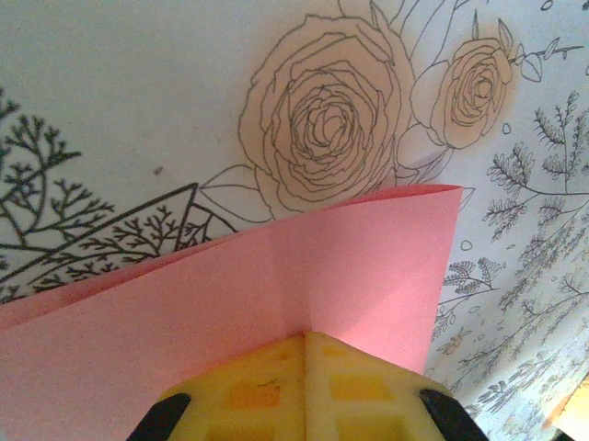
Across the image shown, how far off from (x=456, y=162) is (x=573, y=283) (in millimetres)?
144

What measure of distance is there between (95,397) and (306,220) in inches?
2.10

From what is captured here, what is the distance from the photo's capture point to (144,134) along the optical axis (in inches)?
2.12

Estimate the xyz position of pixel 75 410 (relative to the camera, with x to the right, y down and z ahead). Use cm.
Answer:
(-4.2, 3.6, 6.7)

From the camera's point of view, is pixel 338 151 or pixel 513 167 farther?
pixel 513 167

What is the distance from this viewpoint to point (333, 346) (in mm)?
82

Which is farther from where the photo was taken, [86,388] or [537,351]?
[537,351]

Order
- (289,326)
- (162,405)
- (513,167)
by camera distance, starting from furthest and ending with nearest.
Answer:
(513,167)
(289,326)
(162,405)

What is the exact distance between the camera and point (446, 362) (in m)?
0.144

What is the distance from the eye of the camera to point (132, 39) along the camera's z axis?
0.048 metres

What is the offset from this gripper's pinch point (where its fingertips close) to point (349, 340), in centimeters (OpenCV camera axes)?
(1.3, -0.1, 0.7)

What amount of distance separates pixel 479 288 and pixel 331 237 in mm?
81

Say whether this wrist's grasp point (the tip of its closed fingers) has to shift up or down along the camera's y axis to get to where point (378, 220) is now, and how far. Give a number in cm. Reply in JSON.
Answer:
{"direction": "up", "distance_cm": 3.5}

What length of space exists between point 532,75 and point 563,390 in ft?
0.953

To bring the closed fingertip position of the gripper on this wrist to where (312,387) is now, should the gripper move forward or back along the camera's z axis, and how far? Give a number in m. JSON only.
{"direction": "back", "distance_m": 0.029}

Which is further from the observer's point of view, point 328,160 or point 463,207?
point 463,207

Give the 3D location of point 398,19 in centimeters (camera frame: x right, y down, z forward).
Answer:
(1.9, -3.8, 6.8)

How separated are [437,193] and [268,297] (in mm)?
50

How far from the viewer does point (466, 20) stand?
7.6cm

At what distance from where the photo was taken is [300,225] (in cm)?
7.5

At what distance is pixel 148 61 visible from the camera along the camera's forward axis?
5.0cm

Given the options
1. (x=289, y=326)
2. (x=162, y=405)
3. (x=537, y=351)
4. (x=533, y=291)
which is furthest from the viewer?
(x=537, y=351)

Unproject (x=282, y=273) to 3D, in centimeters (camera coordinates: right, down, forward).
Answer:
(-0.3, 1.1, 7.8)

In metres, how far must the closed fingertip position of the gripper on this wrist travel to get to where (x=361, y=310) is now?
0.019

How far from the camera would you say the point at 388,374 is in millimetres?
69

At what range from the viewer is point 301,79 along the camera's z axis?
0.206ft
